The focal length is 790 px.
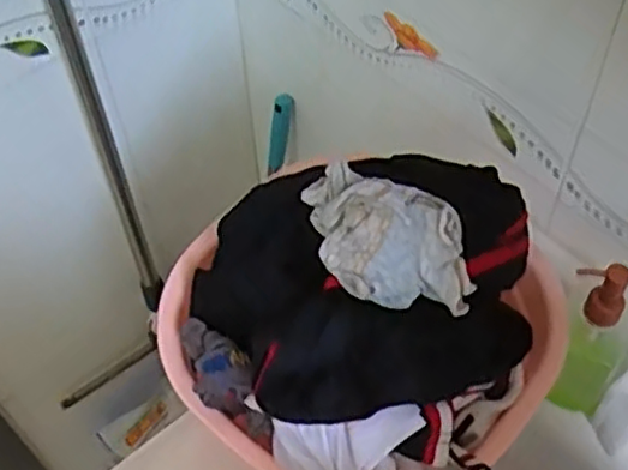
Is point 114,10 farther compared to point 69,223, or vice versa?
point 69,223

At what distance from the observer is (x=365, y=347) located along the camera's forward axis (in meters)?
0.453

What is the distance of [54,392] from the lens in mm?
1114

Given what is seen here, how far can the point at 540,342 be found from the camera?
1.912ft

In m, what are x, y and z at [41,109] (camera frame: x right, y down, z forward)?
(-0.280, -0.129, 0.826)

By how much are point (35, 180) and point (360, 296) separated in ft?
1.841

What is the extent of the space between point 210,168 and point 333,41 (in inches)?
11.22

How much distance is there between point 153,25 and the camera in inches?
33.46

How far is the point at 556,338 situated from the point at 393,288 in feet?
0.612

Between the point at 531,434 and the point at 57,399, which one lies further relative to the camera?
the point at 57,399

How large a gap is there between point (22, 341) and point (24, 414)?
0.131m

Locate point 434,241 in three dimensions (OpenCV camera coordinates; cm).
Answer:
(7.0, 0.4, 45.5)

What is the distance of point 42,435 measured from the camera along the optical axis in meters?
1.145

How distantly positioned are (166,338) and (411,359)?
0.197 metres

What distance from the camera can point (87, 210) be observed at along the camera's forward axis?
3.171ft

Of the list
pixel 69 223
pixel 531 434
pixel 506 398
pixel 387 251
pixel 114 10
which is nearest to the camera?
pixel 387 251

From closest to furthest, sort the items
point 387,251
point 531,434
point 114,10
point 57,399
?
1. point 387,251
2. point 531,434
3. point 114,10
4. point 57,399

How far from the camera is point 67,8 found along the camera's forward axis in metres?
0.752

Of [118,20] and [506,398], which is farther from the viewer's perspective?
[118,20]

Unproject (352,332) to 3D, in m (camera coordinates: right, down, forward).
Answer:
(0.022, 0.056, 0.453)

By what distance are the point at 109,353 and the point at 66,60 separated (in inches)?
18.69

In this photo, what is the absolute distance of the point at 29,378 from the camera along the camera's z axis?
42.73 inches

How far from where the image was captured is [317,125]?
3.073 ft
